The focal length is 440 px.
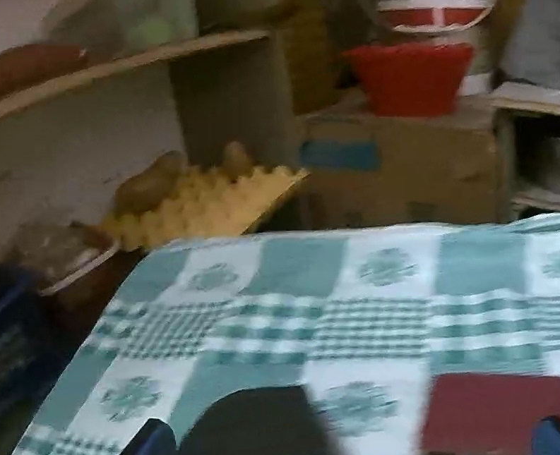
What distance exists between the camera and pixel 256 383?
0.273m

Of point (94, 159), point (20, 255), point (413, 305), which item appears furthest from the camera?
point (94, 159)

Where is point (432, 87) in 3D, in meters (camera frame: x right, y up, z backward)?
(0.251, 0.251, -0.696)

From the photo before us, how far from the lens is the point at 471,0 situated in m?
0.767

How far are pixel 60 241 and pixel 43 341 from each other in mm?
149

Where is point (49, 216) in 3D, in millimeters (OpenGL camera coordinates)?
(-326, 28, -554)

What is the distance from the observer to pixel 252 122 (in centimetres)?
78.9

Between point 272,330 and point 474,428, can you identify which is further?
point 272,330

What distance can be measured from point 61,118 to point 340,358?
0.622 metres

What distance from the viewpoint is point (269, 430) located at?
0.181 m

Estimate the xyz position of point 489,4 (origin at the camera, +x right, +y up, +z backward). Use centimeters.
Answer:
(42.0, 50.6, -77.9)

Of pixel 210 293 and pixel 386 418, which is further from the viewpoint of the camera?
pixel 210 293

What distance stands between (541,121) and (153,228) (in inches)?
29.37

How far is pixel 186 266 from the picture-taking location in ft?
1.412

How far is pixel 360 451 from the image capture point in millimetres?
209

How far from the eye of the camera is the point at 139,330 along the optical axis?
0.352m

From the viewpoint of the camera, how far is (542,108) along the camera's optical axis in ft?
2.051

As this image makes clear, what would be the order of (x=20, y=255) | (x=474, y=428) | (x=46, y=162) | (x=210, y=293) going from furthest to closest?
(x=46, y=162) > (x=20, y=255) > (x=210, y=293) > (x=474, y=428)

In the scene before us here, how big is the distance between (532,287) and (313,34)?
727 millimetres

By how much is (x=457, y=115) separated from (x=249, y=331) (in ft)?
1.837

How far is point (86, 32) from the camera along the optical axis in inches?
20.59

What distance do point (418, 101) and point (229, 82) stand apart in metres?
0.341

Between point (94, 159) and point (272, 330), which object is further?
point (94, 159)
